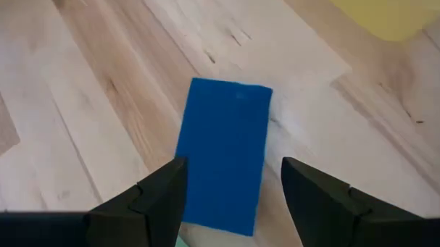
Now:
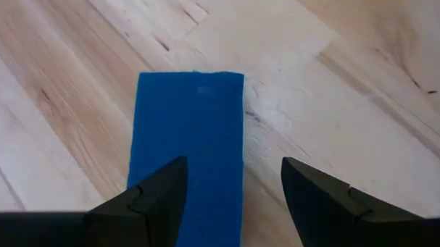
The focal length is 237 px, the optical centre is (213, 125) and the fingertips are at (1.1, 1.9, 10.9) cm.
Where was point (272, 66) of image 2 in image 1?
[295, 85]
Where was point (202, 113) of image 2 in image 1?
[238, 114]
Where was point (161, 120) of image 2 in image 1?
[205, 115]
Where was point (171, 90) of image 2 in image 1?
[215, 94]
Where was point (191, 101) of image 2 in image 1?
[230, 104]
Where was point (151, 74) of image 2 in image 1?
[202, 80]
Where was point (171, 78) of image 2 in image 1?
[216, 85]
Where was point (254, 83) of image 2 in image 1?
[279, 97]
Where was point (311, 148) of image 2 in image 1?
[318, 153]
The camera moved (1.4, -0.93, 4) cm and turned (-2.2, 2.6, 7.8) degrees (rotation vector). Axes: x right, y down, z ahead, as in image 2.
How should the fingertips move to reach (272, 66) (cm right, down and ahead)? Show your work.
Match in image 1: (295, 85)
Lens distortion: small
Corrected for the turn = (295, 85) rotated by (2.2, -2.6, -7.8) degrees = (277, 66)
Disparity in x = 277 - 272 = 5 px, too small to triangulate
Depth ≈ 14.4 cm
Right of the camera = (x - centre x) × depth / focal length = (272 - 213) × 14.4 / 237 = 3.6 cm
Down from the camera = (y - centre y) × depth / focal length = (66 - 125) × 14.4 / 237 = -3.6 cm
From the fingertips = (right, down, depth) - fingertips = (3.6, -3.6, 14.4) - (1.1, 1.9, 10.9) = (2.5, -5.5, 3.5) cm
Between the fingers? no
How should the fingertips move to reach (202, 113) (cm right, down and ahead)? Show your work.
Match in image 1: (238, 114)
Lens distortion: small
Corrected for the turn = (238, 114) rotated by (2.2, -2.6, -7.8) degrees = (225, 102)
Disparity in x = 225 - 202 = 23 px
Pixels from centre = 225 - 213 = 12 px
Depth = (focal length × move right - pixels from centre × move ahead) / disparity = (237 × 1.4 - 12 × 4) / 23 = (331.8 - 48) / 23 = 283.8 / 23 = 12.3 cm
Right of the camera = (x - centre x) × depth / focal length = (202 - 213) × 12.3 / 237 = -0.6 cm
Down from the camera = (y - centre y) × depth / focal length = (113 - 125) × 12.3 / 237 = -0.6 cm
From the fingertips = (right, down, depth) - fingertips = (-0.6, -0.6, 12.3) - (1.1, 1.9, 10.9) = (-1.7, -2.5, 1.4) cm
Between the fingers? no
